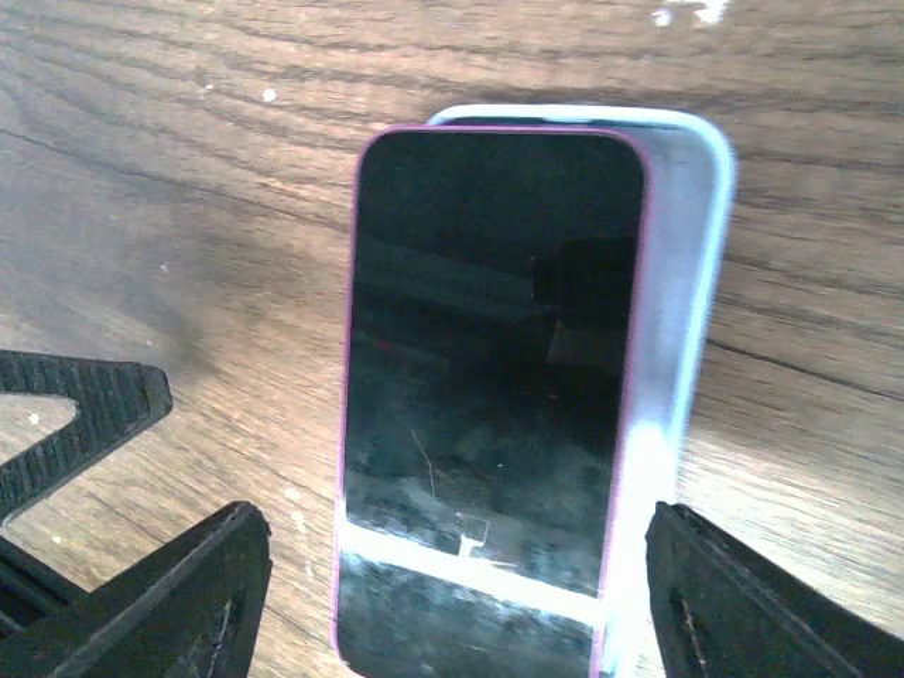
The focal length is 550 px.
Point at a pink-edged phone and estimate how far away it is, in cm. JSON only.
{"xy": [497, 239], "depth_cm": 12.5}
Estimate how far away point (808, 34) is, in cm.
11.5
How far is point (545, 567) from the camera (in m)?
0.128
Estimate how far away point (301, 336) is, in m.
0.176
